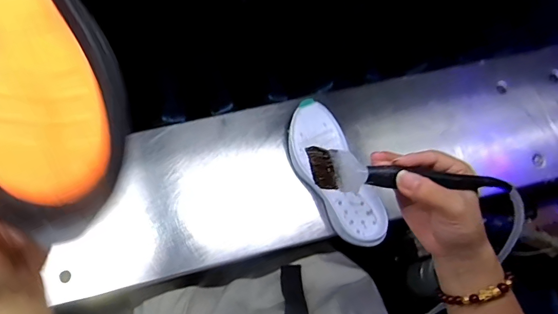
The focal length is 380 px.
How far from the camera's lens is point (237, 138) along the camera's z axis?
2.041ft

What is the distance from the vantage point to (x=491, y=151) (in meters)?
0.682

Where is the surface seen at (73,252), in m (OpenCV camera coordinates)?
(-0.306, 0.142, 0.540)

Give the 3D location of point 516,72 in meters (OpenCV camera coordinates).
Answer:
(0.412, -0.147, 0.727)

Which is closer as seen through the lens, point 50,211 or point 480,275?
point 50,211

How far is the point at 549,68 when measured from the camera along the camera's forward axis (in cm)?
74.1

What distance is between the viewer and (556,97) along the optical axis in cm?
71.7

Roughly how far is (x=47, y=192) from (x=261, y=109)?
459 millimetres

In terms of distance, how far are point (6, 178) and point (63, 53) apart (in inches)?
3.35

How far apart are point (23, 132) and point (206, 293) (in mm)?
472

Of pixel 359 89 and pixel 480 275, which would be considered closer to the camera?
pixel 480 275

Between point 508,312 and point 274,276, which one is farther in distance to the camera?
point 274,276

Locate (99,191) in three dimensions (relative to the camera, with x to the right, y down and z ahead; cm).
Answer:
(-11.3, 2.2, 23.2)

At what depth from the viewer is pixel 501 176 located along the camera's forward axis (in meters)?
0.673

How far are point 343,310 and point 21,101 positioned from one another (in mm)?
426

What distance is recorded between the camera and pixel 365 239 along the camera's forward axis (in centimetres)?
56.7

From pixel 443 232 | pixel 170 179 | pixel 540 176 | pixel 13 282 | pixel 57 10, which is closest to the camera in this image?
pixel 57 10

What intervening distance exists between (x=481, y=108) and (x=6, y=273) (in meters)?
0.720

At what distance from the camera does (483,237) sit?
0.338 metres

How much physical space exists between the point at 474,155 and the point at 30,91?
0.663m

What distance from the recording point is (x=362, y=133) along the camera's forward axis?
0.701 m

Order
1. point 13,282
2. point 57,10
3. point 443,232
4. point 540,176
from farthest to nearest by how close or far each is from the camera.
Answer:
point 540,176, point 443,232, point 13,282, point 57,10

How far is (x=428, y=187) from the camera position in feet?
1.056
